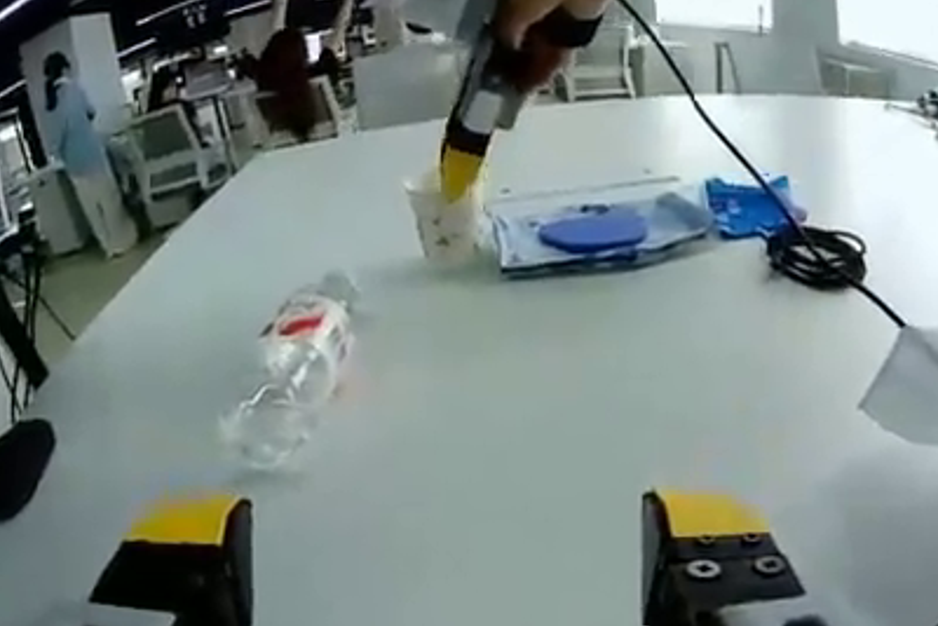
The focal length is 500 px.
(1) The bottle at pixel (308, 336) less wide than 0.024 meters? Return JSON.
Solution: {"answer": false}
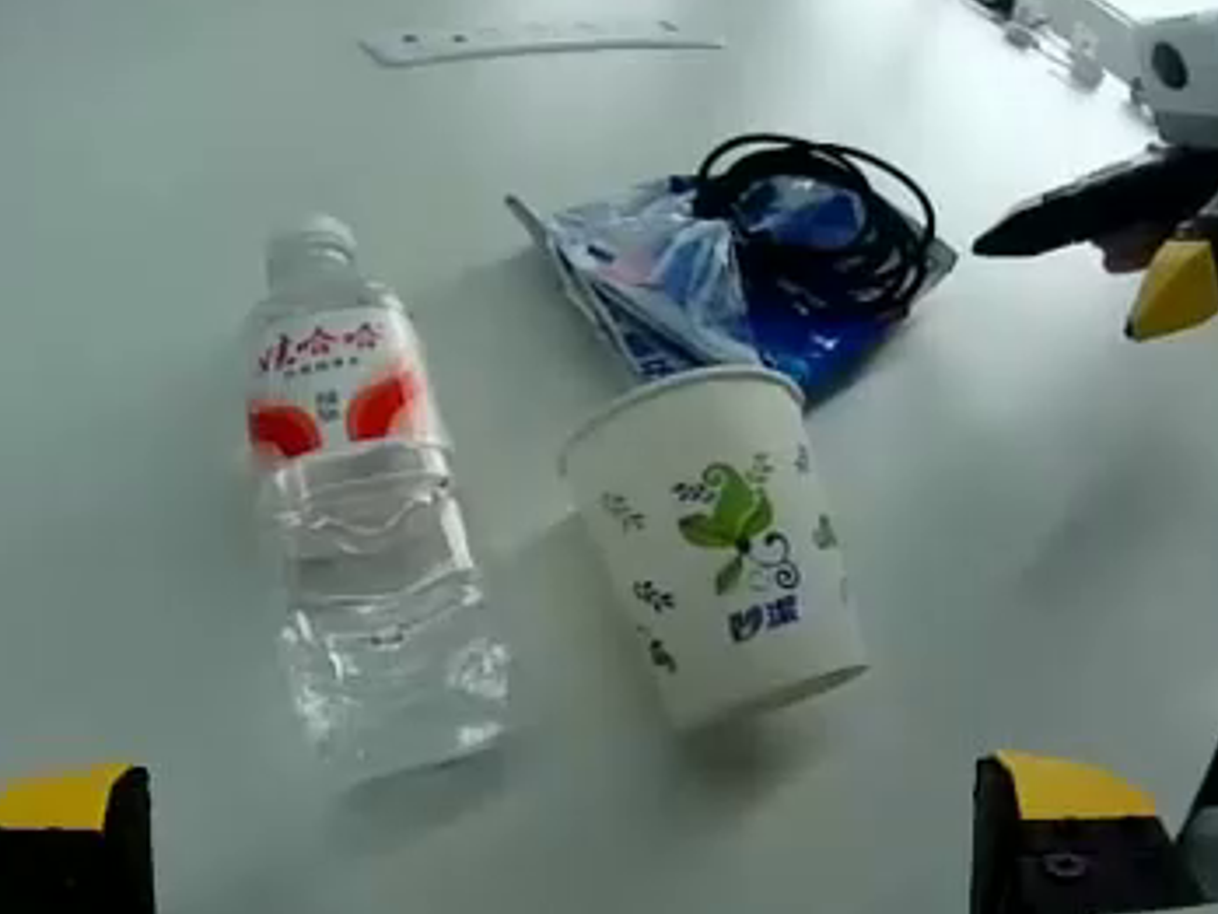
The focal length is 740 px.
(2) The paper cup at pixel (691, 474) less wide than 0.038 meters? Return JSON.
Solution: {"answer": false}
